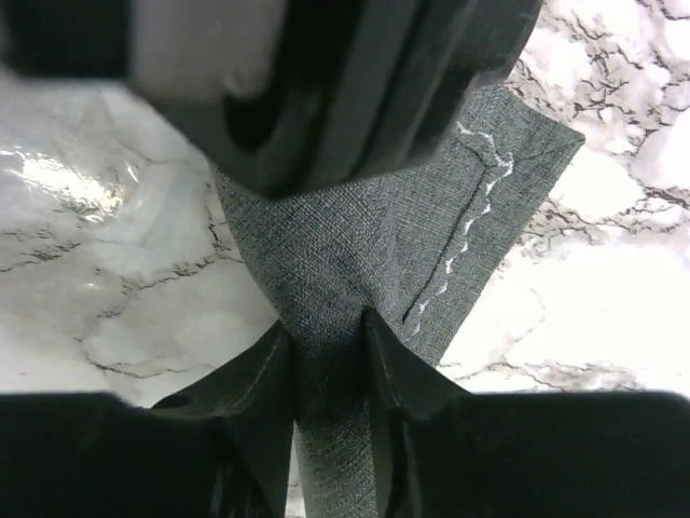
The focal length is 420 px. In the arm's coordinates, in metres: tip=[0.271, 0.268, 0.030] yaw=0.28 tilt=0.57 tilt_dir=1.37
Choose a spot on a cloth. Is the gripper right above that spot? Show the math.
Cloth: at (408, 245)
Going straight down, the gripper lands at: (330, 317)
Gap right in the image ≈ 0.034 m
Gap up in the image ≈ 0.019 m
Image right, in the arm's axes = (cos(yaw), sin(yaw)) = (cos(0.28), sin(0.28)) = (0.961, 0.276)
Image up, in the arm's axes = (-sin(yaw), cos(yaw)) = (-0.276, 0.961)
Move = gap right × image right + gap up × image up = 0.034 × (0.961, 0.276) + 0.019 × (-0.276, 0.961) = (0.027, 0.028) m
New position = tip + move = (0.271, 0.268) + (0.027, 0.028) = (0.298, 0.296) m
Distance to move = √(0.027² + 0.028²) = 0.039 m
Lined up (within 0.02 m)? 0.039 ≥ 0.02, so no
